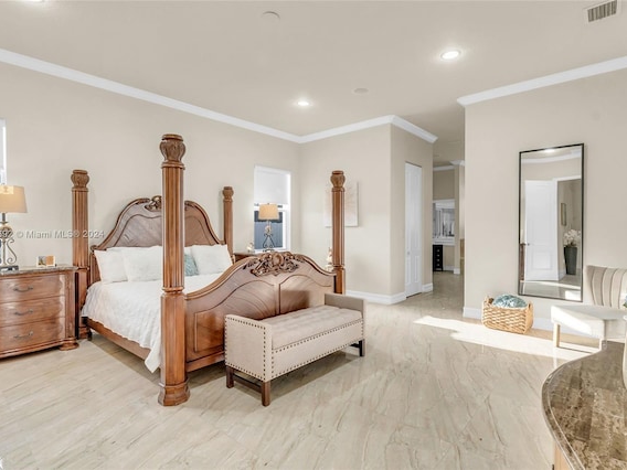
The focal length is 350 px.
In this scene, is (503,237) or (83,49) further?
(503,237)

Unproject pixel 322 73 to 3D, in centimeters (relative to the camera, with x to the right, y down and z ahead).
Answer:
(11, -185, 403)

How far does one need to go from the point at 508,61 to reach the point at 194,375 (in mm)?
4383

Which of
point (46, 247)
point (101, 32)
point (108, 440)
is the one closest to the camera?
point (108, 440)

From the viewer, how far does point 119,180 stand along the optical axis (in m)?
4.40

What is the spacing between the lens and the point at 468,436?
6.92 ft

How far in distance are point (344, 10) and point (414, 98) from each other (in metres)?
2.21

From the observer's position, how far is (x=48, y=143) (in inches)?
151

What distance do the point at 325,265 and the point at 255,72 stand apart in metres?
3.54

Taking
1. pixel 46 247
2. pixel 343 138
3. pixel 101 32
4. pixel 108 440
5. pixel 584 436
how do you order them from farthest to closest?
pixel 343 138 > pixel 46 247 > pixel 101 32 > pixel 108 440 > pixel 584 436

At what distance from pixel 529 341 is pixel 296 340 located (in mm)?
2763

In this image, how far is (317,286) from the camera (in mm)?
3765

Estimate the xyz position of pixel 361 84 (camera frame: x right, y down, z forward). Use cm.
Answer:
(59, -185, 432)

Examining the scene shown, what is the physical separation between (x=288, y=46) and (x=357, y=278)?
150 inches

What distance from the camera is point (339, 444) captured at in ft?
6.69

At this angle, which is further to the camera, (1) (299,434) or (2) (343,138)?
(2) (343,138)

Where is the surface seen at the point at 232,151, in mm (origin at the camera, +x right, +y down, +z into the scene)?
(-1308, -1346, 5688)

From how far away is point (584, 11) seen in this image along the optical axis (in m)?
2.88

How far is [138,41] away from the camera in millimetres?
3355

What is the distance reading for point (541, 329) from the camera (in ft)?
14.0

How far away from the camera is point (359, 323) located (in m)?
3.35

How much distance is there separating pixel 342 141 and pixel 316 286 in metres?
3.33

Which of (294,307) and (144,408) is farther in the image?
(294,307)
